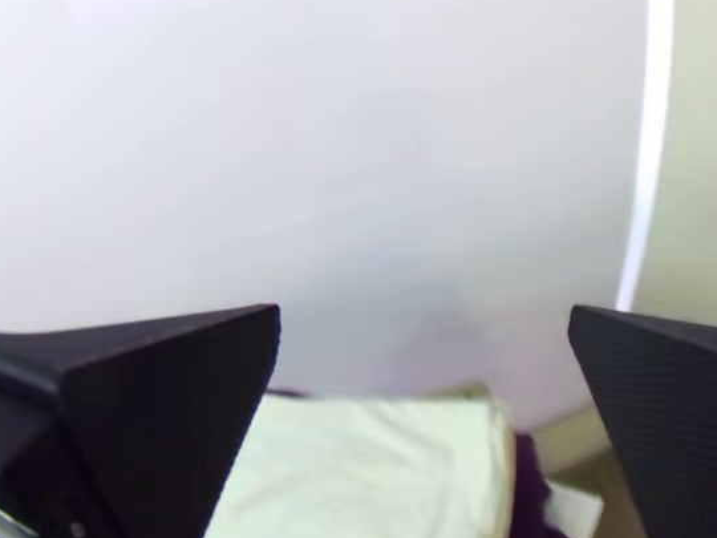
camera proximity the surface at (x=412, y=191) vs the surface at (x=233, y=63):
The surface at (x=233, y=63).
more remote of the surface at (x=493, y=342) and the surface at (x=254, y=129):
The surface at (x=493, y=342).
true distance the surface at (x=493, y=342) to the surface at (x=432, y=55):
412 mm.
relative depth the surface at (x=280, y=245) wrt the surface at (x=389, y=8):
142 mm.
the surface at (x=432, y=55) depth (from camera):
361 mm.
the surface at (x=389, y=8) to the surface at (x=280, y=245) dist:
257 mm.
